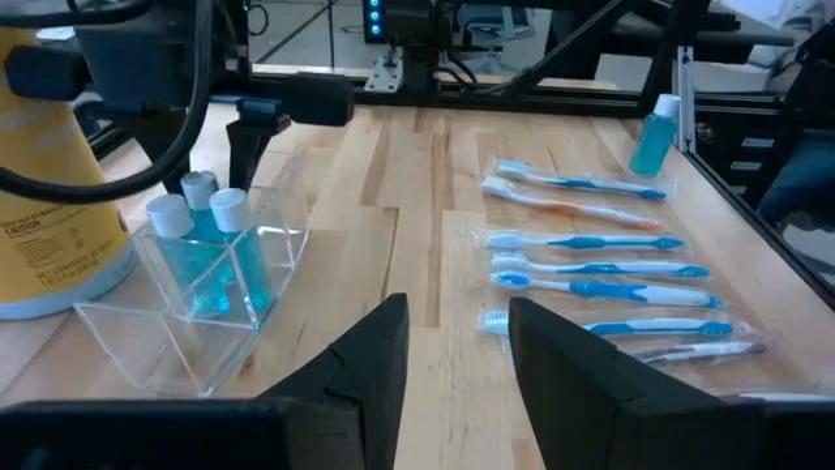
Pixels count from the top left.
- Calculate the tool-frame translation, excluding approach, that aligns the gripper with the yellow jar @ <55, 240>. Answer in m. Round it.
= left: 0.26, down: 0.04
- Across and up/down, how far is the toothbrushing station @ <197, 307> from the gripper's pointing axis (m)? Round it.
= left: 0.17, down: 0.10
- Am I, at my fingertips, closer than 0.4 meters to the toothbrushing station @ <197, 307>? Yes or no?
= yes
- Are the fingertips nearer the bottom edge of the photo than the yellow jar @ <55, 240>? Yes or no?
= yes
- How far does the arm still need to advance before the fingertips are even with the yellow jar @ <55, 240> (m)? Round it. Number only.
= 0.17
